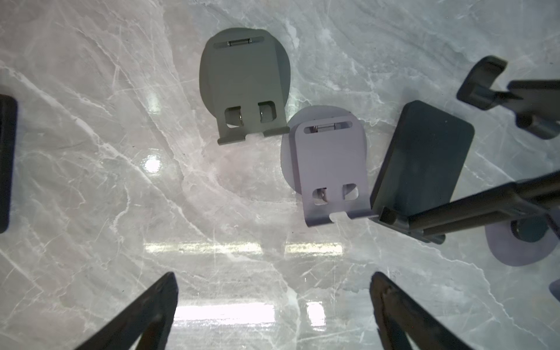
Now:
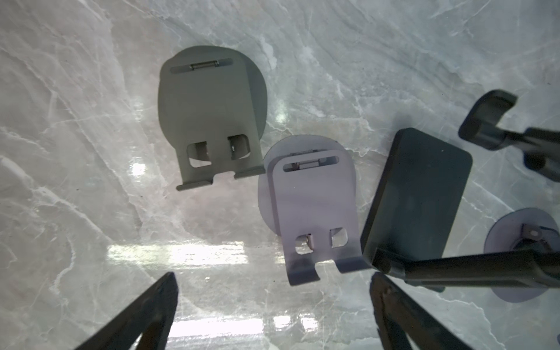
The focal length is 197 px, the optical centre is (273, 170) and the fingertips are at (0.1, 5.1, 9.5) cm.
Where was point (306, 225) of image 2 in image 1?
[322, 179]
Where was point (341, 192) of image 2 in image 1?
[353, 153]
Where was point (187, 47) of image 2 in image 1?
[224, 28]
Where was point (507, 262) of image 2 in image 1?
[491, 194]
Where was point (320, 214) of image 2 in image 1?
[334, 171]
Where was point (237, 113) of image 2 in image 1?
[266, 83]
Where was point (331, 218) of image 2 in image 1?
[344, 174]
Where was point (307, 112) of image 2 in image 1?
[325, 86]
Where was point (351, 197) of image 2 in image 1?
[362, 159]
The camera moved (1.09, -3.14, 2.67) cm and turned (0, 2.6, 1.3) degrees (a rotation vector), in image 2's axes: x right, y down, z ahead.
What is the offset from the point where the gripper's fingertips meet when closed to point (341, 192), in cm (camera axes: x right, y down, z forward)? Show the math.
In image 1: (353, 153)
Lens distortion: small
Without the rotation = (353, 153) rotated by (0, -2.6, -1.3) degrees = (342, 152)
Shift in y = 152 - 192 = -40 px
Pixels from centre = 152 - 170 = -18 px
Depth = (focal length × move down - pixels from centre × move ahead) / shift = (197 × (-3.14) - (-18) × 2.67) / (-40) = (-618.58 - (-48.06)) / (-40) = -570.52 / (-40) = 14.3 cm
Right of the camera = (x - centre x) × depth / focal length = (341 - 273) × 14.3 / 197 = 4.9 cm
Down from the camera = (y - centre y) × depth / focal length = (192 - 170) × 14.3 / 197 = 1.6 cm
Offset = (right, down, depth) - fingertips = (4.9, 1.6, 14.3) - (0.1, 5.1, 9.5) = (4.8, -3.5, 4.8) cm
Would the fingertips close on that exact spot? no
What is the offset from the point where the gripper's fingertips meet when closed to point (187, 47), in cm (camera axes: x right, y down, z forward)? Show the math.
In image 1: (224, 28)
Lens distortion: small
Without the rotation = (224, 28) rotated by (0, -2.6, -1.3) degrees = (211, 27)
Shift in x = 211 - 187 = 24 px
Pixels from centre = 211 - 273 = -62 px
Depth = (focal length × move right - pixels from centre × move ahead) / shift = (197 × 1.09 - (-62) × 2.67) / 24 = (214.73 - (-165.54)) / 24 = 380.27 / 24 = 15.8 cm
Right of the camera ≈ -7.0 cm
Down from the camera ≈ -9.2 cm
Offset = (right, down, depth) - fingertips = (-7.0, -9.2, 15.8) - (0.1, 5.1, 9.5) = (-7.1, -14.3, 6.3) cm
Would the fingertips close on that exact spot? no
